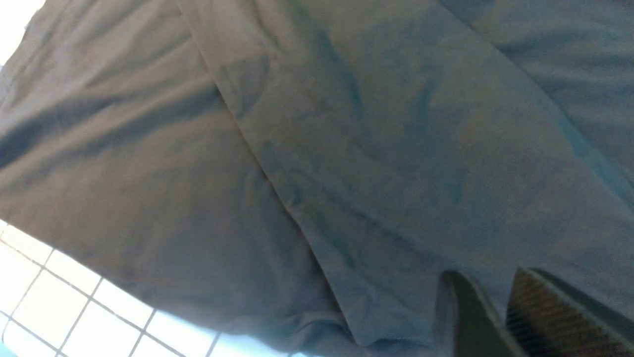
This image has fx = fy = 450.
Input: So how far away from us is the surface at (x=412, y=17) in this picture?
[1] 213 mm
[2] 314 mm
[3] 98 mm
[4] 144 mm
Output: [2]
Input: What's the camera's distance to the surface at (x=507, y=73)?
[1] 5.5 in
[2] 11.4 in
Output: [2]
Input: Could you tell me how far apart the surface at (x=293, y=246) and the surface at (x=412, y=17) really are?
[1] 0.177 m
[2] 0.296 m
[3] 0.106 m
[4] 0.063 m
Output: [1]
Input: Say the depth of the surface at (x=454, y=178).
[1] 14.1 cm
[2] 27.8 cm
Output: [2]
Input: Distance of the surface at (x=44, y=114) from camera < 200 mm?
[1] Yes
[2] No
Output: [2]
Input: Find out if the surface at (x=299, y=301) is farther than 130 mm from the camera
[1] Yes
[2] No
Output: [1]
